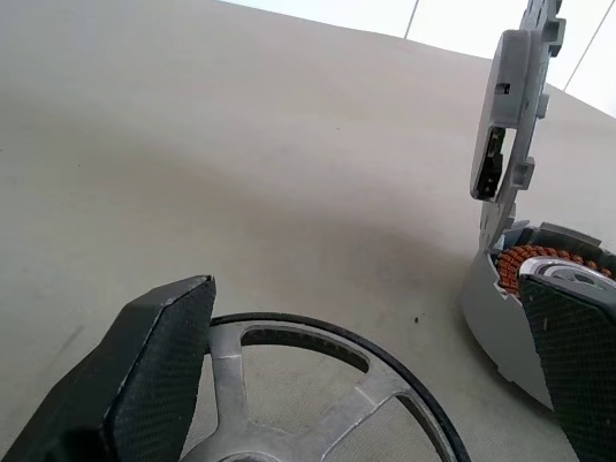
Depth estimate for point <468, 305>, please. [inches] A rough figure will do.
7 in
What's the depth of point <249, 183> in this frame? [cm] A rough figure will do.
24 cm
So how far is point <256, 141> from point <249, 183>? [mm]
53 mm
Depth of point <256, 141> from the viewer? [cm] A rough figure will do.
28 cm
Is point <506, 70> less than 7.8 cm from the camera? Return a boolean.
false
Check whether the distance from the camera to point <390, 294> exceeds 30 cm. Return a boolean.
false
